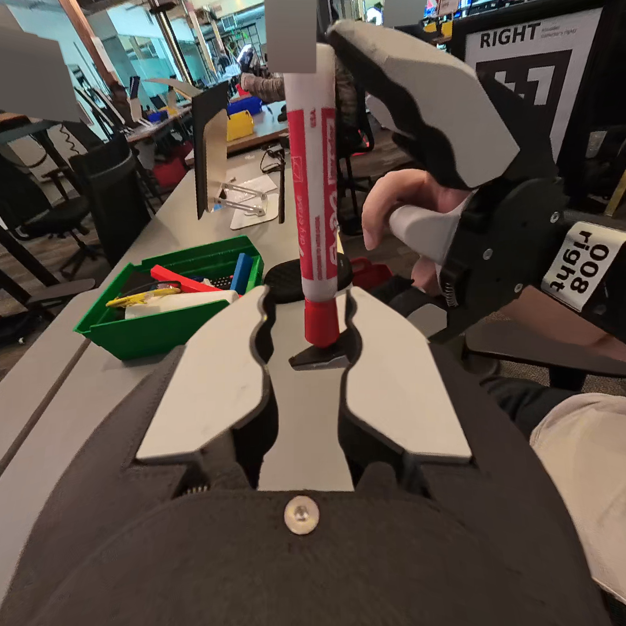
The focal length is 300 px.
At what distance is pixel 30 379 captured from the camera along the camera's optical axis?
59.5 centimetres

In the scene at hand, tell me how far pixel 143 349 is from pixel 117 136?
110.7cm

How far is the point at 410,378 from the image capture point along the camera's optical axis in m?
0.081

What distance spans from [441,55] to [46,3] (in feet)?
25.299

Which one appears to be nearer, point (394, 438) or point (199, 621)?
point (199, 621)

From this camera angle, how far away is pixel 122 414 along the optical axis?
0.230 ft

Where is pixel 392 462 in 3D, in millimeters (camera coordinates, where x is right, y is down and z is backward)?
(17, 33, -65)

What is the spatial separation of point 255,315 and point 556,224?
165mm

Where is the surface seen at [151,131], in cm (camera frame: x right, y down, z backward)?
(-198.5, -222.8, -358.4)

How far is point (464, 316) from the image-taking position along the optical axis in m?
0.173

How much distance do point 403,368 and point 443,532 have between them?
0.136 feet

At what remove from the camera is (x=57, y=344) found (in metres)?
0.662

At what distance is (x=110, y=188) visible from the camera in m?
1.076

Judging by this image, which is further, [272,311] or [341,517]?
[272,311]

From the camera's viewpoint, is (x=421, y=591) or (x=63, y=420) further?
(x=63, y=420)

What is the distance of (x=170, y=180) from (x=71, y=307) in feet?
13.957

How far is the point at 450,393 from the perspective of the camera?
78 mm

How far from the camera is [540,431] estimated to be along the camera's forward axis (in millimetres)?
382

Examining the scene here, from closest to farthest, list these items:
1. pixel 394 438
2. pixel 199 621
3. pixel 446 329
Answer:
pixel 199 621
pixel 394 438
pixel 446 329

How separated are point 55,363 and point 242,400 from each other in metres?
0.753

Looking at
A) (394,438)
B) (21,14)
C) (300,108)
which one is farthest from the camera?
(21,14)

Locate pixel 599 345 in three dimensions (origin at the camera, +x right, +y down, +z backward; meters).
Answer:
(0.291, 0.032, -0.302)

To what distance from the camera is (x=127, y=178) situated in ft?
3.976
